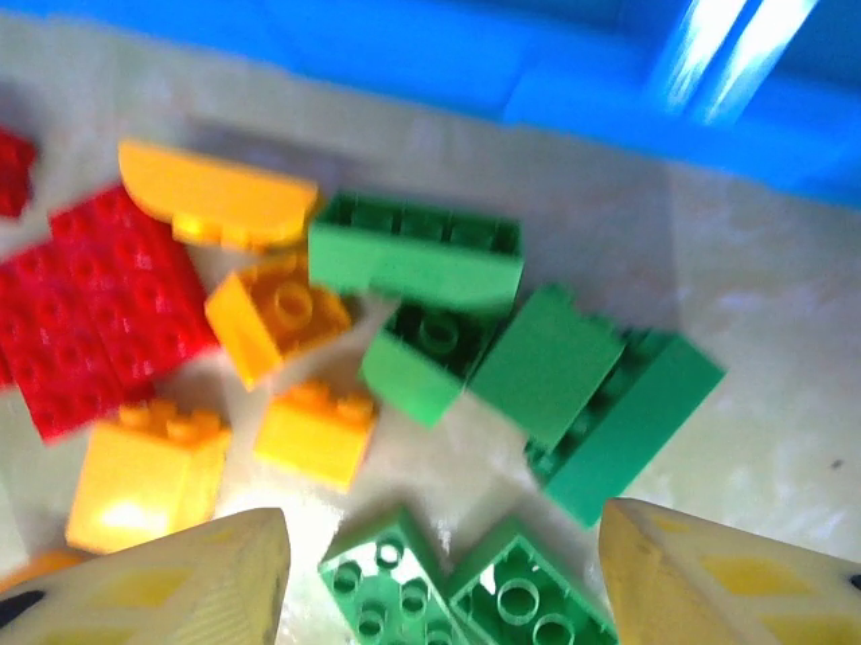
Suppose a straight sweep across the picture passes the orange lego at pixel x=154, y=464 and then the green lego at pixel x=381, y=574. Does it end on the left or right side?
1: right
2: left
1
From the camera's view, the orange lego at pixel x=154, y=464 is on which side of the green brick at pixel x=444, y=258: right or left?
1: right
2: left
2
